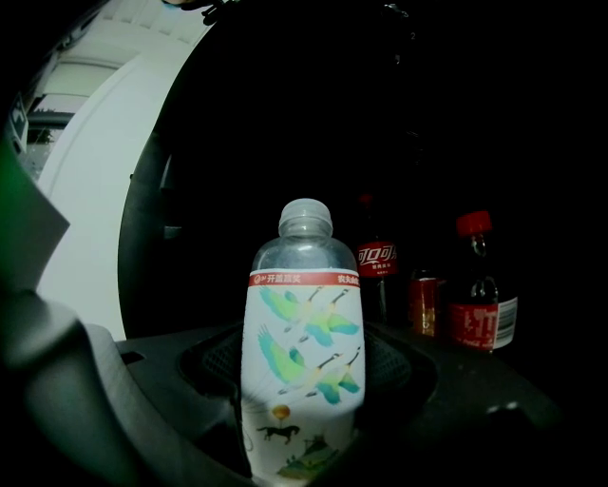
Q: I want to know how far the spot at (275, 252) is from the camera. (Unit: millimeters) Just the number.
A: 75
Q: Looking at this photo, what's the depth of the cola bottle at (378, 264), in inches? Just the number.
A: 6.9
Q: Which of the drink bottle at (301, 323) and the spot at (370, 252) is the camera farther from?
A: spot at (370, 252)
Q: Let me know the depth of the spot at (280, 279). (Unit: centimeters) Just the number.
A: 6.4
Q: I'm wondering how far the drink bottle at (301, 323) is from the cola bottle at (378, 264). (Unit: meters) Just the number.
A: 0.155
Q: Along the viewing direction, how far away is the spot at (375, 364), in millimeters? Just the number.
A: 58
